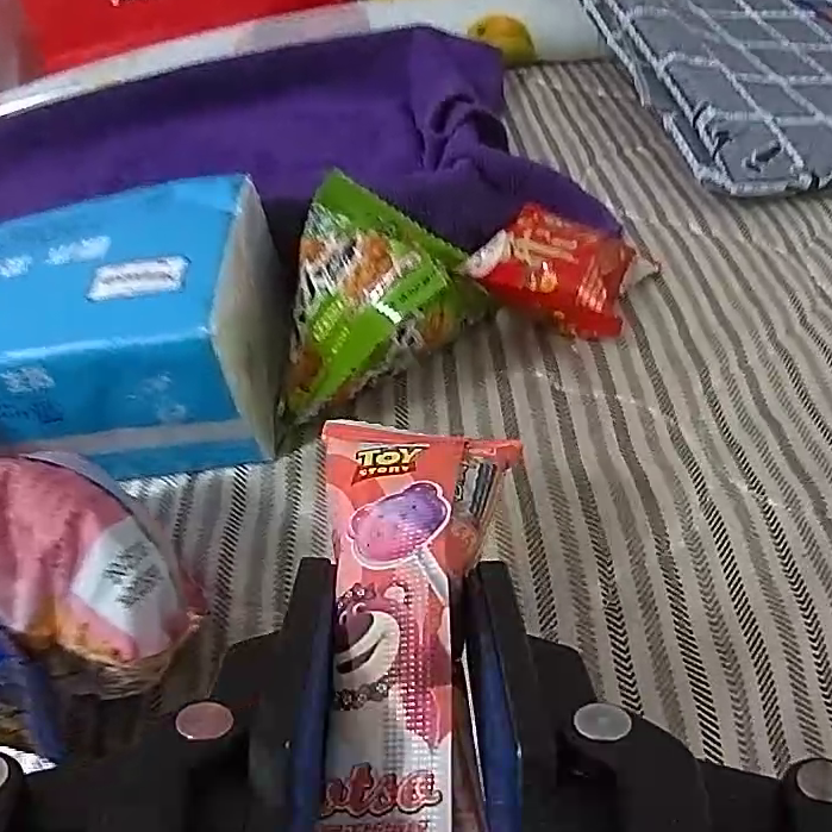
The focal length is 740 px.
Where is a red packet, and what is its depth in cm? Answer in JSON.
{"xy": [560, 271], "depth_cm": 22.0}
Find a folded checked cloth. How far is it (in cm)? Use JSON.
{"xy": [779, 52], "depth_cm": 33.6}
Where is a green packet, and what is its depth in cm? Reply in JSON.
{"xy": [375, 291], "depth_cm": 19.2}
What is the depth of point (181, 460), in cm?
20.6
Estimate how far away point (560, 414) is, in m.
0.21
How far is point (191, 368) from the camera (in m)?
0.18
